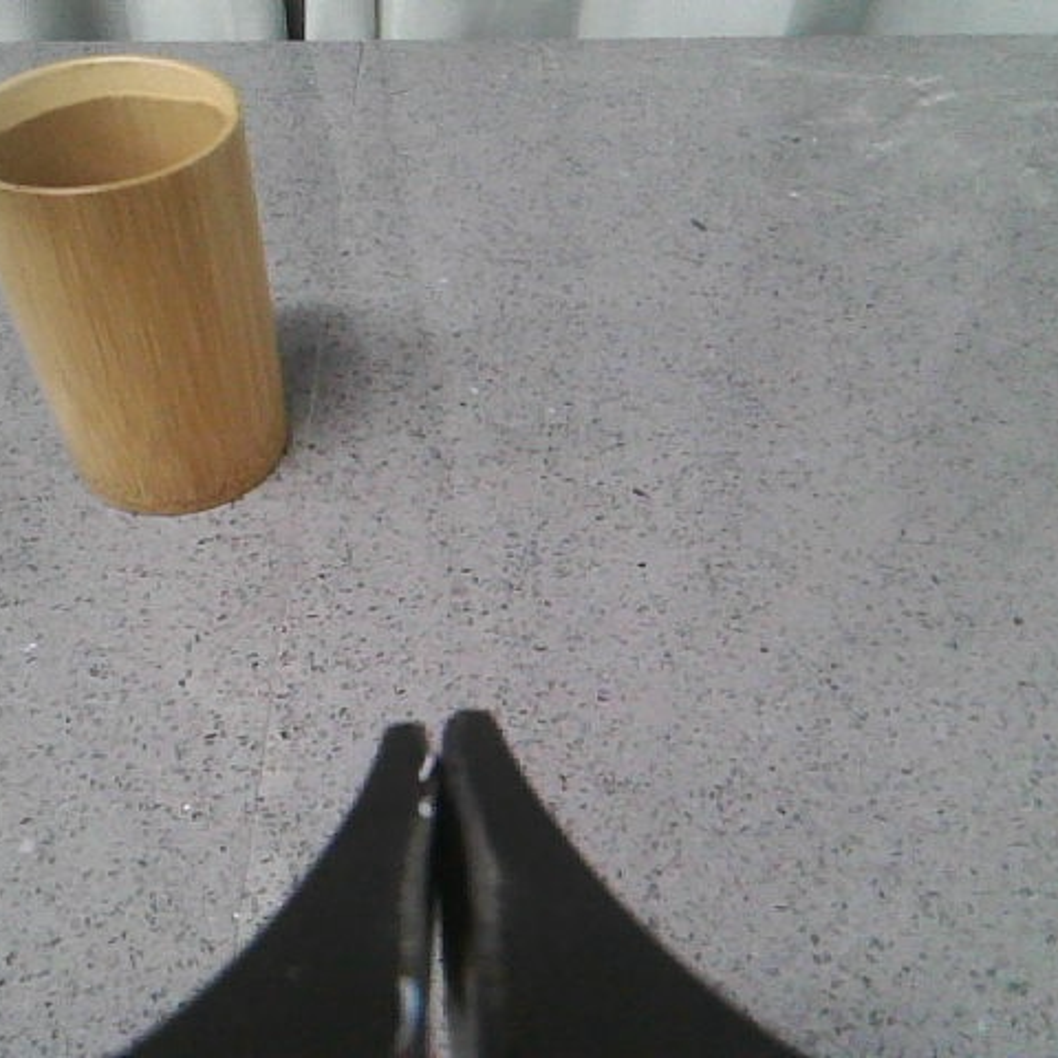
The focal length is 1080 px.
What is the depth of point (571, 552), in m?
0.369
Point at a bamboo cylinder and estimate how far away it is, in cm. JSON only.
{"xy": [166, 219], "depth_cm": 30.1}
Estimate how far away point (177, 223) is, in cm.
30.4
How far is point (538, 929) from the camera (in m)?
0.074
